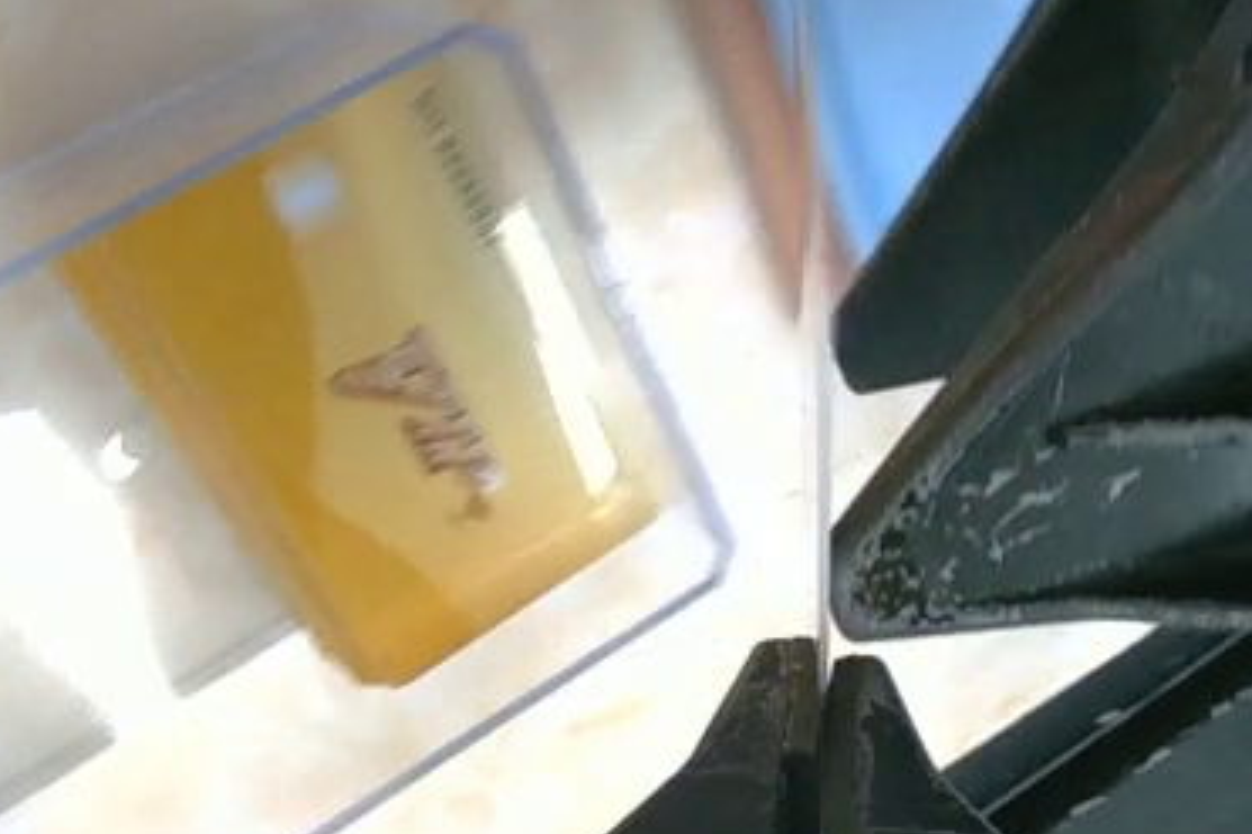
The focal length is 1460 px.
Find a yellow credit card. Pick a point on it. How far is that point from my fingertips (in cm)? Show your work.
Where the fingertips would meet: at (816, 693), depth ≈ 14.9 cm
Yellow credit card: at (342, 302), depth ≈ 20.9 cm
Ahead = object depth − fingertip depth = 20.9 − 14.9 = 6.0 cm
Right of the fingertips ≈ -6.8 cm
Down from the fingertips ≈ -4.8 cm
Straight-line distance = √(ahead² + right² + down²) = √(6.0² + (-6.8)² + (-4.8)²) = 10.3 cm
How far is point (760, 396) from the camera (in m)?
0.306
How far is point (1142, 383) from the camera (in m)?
0.140
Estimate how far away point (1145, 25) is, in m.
0.177
